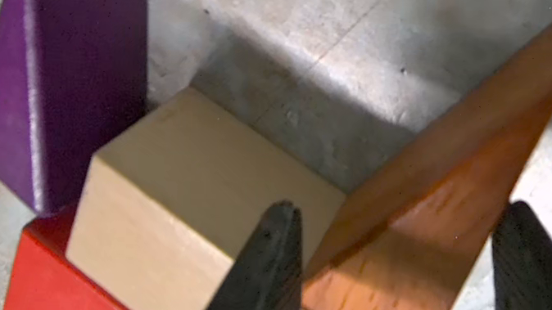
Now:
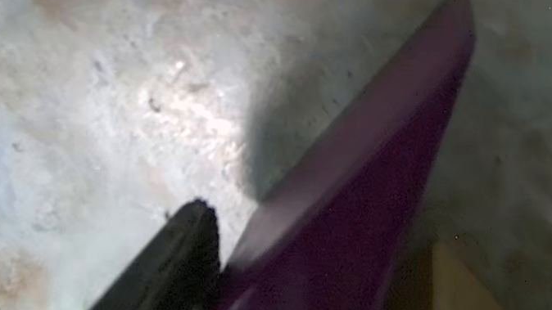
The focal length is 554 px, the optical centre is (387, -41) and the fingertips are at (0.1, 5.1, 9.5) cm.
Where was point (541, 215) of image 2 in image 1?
[252, 48]
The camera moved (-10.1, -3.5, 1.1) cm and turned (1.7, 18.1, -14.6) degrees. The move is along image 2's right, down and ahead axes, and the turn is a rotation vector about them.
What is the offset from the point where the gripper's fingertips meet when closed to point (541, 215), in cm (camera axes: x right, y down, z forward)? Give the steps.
Match in image 1: (252, 48)
Lens distortion: small
Corrected for the turn = (252, 48) rotated by (-1.7, -18.1, 14.6) degrees = (20, 12)
Shift in x = 20 − 541 = -521 px
Pixels from centre = 20 − 387 = -367 px
Depth = (focal length × move right − pixels from centre × move ahead) ÷ shift = (554 × (-10.1) − (-367) × 1.1) ÷ (-521) = (-5595.4 − (-403.7)) ÷ (-521) = -5191.7 ÷ (-521) = 10.0 cm
Right of the camera ≈ 2.8 cm
Down from the camera ≈ 4.3 cm
From the fingertips = (right, down, depth) − fingertips = (2.8, 4.3, 10.0) − (0.1, 5.1, 9.5) = (2.7, -0.8, 0.5) cm
Between the fingers? maybe
